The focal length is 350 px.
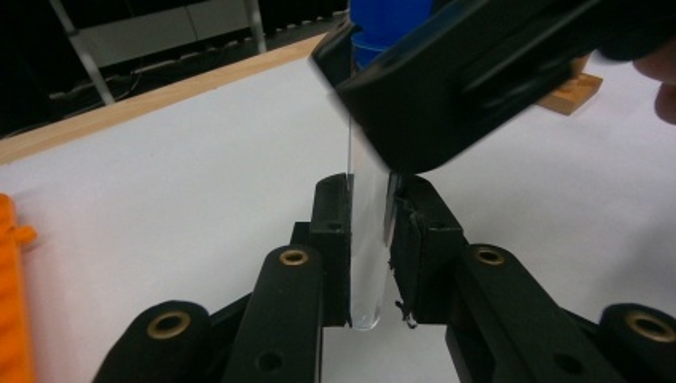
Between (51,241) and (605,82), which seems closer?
(51,241)

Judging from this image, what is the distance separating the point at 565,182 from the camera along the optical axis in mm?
261

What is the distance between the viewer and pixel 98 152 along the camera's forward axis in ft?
1.023

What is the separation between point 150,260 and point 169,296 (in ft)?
0.110

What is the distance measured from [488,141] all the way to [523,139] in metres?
0.031

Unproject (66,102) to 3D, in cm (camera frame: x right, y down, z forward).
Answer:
(-133.0, -43.8, 167.7)

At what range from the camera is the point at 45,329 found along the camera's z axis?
0.190 metres

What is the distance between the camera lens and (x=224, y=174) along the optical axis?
28.2 cm

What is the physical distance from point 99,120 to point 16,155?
0.082 metres

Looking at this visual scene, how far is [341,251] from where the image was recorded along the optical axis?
0.078 metres

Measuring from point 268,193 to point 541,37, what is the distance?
8.77 inches

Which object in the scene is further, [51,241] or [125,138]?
[125,138]

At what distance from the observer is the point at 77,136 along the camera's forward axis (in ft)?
1.212

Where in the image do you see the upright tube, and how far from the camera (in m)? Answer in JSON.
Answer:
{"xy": [367, 240], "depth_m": 0.088}

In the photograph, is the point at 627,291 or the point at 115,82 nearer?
the point at 627,291

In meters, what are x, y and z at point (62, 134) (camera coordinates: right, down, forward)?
(-0.299, -0.063, 0.372)

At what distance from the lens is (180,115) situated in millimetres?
353

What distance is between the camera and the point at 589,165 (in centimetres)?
27.4
